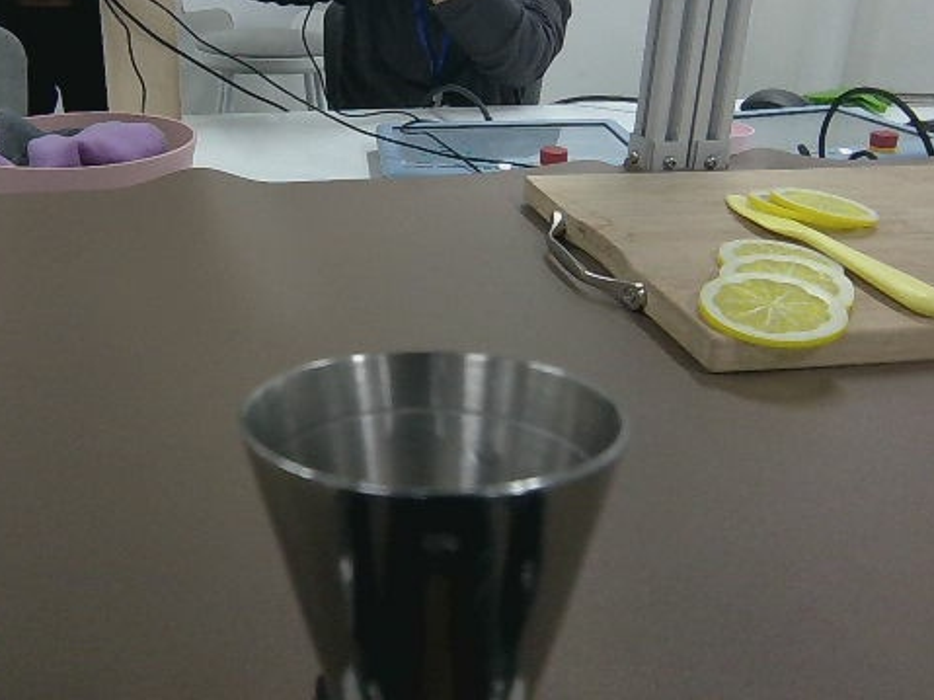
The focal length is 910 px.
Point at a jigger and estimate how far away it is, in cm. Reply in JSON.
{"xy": [498, 451], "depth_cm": 20.4}
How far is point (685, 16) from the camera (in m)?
0.614
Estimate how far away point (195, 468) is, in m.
0.315
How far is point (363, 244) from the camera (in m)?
0.521
